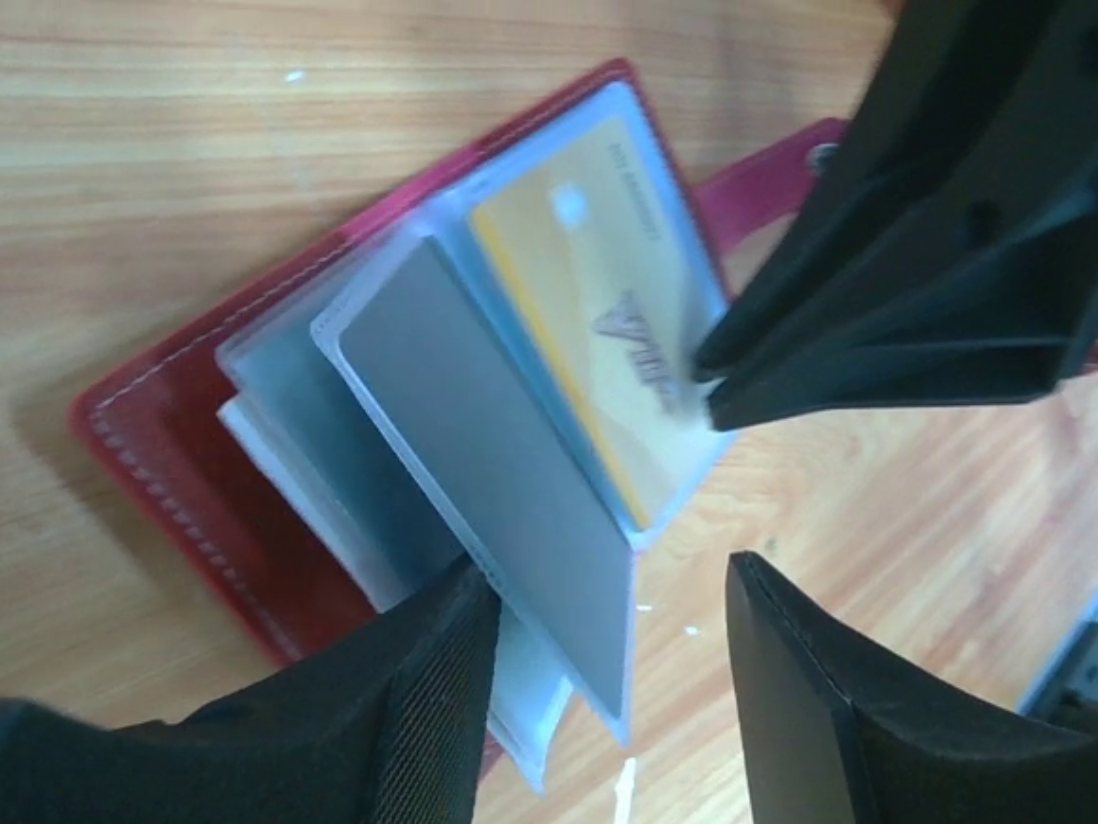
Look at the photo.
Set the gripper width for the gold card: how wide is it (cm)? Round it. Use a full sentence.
The real-world width of the gold card is close to 9cm.
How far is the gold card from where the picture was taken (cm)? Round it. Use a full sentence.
Judging by eye, the gold card is 19cm from the camera.
